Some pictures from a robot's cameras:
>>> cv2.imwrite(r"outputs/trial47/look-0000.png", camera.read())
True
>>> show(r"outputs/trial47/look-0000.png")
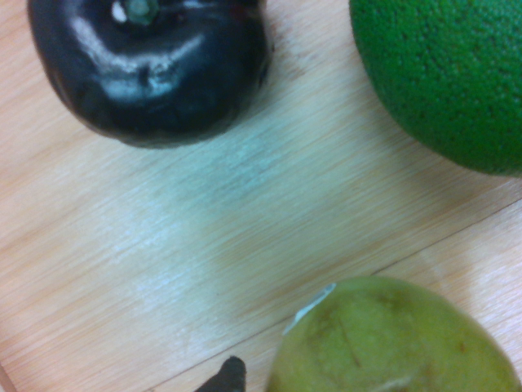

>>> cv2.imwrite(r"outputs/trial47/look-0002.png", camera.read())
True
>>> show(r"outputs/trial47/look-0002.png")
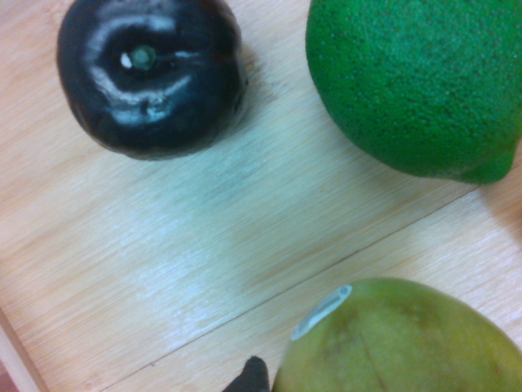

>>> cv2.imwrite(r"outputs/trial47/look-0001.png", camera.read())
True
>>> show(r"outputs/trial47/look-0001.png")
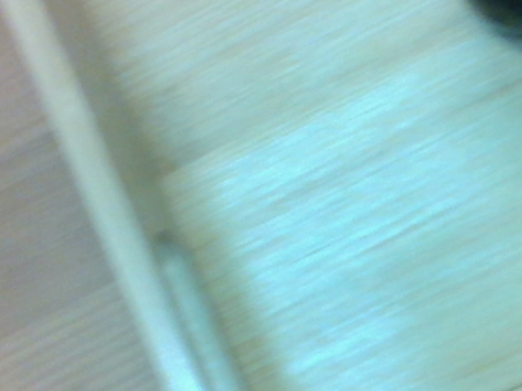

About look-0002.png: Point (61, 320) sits nineteen centimetres from the camera.
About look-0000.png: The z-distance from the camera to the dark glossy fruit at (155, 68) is eleven centimetres.
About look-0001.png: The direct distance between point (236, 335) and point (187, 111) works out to six centimetres.
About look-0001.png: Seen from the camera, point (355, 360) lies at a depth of twenty-seven centimetres.
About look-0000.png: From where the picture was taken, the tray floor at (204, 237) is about sixteen centimetres away.
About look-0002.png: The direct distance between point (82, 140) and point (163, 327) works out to eight centimetres.
